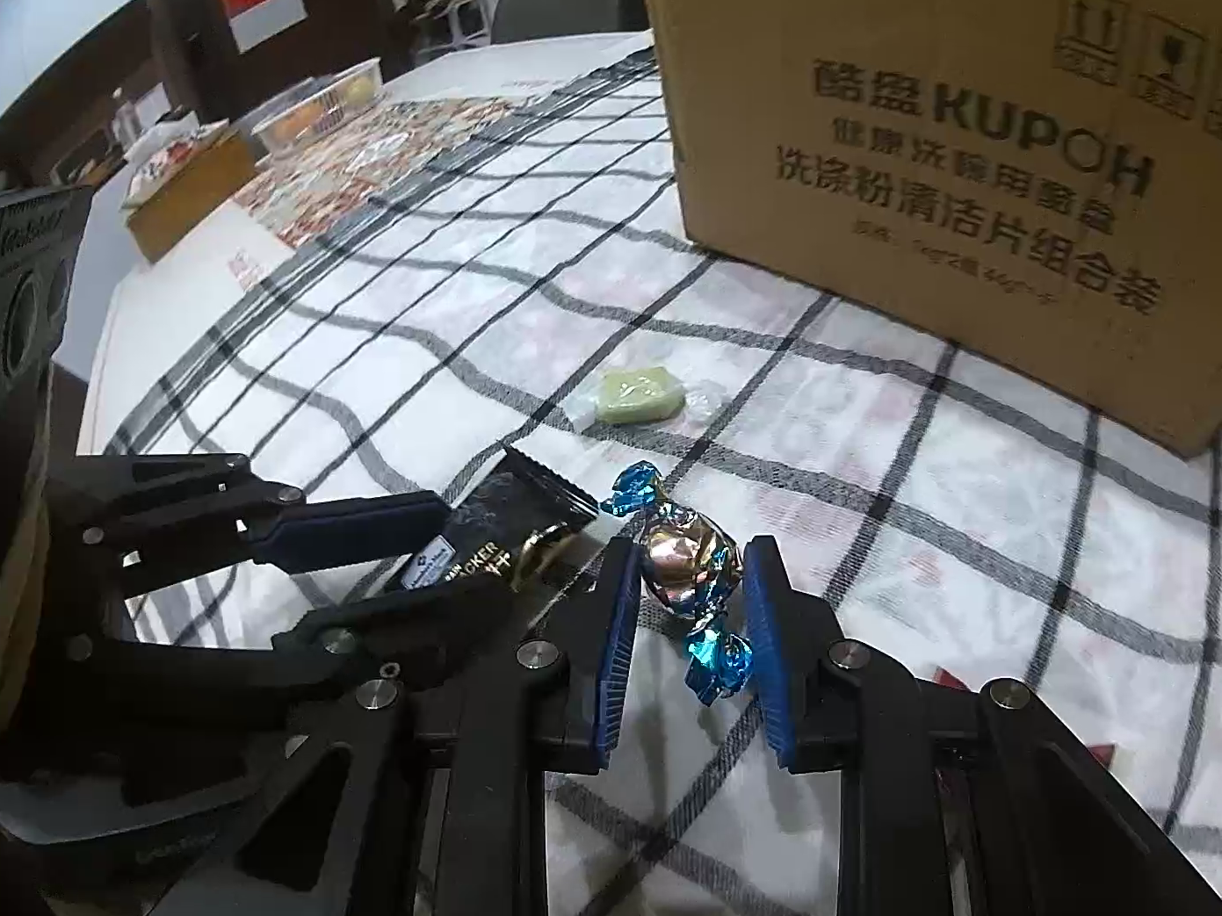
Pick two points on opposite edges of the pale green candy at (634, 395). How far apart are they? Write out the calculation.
True span ≈ 2.9 cm
Edges: (596, 399), (684, 390)
Apparent span = √((684 − 596)² + (399 − 390)²) = 88 px
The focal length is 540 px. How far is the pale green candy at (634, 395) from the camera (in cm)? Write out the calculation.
Depth = focal length × true span ÷ apparent span = 540 × 2.9 ÷ 88 = 17.8 cm
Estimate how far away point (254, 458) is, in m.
0.195
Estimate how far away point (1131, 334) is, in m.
0.125
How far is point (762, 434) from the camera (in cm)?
16.9
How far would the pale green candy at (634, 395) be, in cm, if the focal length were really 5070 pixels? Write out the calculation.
Depth = focal length × true span ÷ apparent span = 5070 × 2.9 ÷ 88 = 167.1 cm
